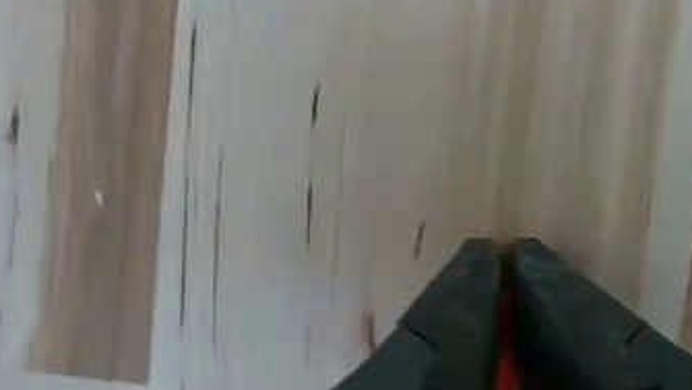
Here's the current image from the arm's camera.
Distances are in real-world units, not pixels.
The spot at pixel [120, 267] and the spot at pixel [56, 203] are 1.5cm apart.
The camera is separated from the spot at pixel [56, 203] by 11.8cm.
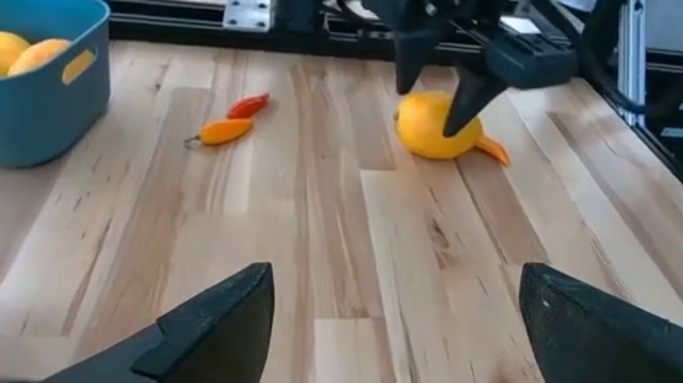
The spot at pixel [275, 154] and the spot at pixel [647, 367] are 35.0cm apart.
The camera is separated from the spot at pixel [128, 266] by 29.4cm.
